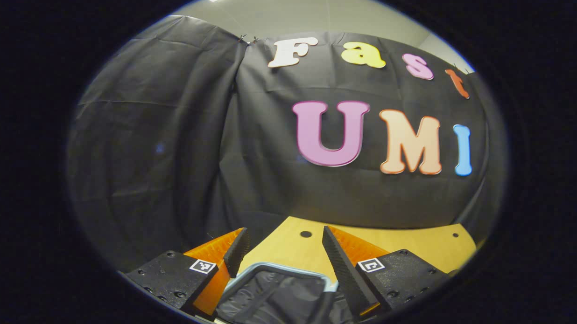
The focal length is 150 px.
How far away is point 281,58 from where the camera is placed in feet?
2.023

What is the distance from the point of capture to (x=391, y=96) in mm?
477

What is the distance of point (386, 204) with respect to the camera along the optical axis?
0.541 m

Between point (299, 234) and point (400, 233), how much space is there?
50.2 cm

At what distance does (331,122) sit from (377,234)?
606mm

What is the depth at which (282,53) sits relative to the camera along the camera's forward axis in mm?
613

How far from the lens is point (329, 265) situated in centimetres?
37.1

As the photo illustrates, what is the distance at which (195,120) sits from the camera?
22.26 inches

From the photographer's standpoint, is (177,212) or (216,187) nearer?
(177,212)

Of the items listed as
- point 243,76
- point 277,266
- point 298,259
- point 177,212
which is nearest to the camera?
point 277,266

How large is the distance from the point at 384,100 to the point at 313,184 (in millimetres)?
536

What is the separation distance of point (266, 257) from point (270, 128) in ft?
1.997

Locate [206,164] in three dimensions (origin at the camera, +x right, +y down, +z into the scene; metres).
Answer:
(-0.402, 0.010, 0.657)

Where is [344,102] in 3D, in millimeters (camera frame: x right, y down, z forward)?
(226, -274, 533)

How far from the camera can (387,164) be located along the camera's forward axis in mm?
516

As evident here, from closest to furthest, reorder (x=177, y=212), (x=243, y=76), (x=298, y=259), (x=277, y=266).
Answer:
(x=277, y=266)
(x=298, y=259)
(x=177, y=212)
(x=243, y=76)

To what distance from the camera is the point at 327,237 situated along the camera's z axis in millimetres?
121

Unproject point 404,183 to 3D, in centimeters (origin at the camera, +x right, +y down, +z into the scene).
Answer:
(50.4, 9.9, 49.5)

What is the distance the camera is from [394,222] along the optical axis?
531mm

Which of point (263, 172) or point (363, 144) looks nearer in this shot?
point (363, 144)

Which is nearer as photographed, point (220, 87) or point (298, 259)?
point (298, 259)

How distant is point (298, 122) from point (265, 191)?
0.423 m

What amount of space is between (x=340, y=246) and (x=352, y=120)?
1.791 feet
